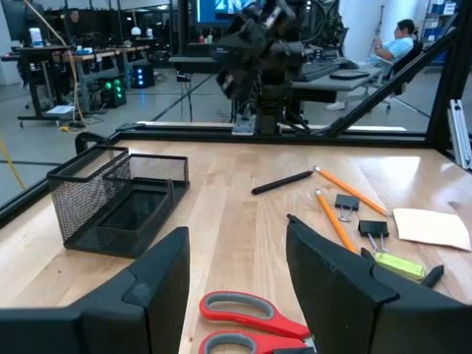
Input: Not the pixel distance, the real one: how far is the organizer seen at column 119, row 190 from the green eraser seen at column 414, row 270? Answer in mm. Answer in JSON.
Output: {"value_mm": 354}
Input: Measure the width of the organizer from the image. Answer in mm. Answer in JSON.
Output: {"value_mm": 154}
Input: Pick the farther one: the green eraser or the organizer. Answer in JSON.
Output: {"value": "organizer"}
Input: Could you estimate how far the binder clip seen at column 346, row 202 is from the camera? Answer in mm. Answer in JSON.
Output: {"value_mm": 455}
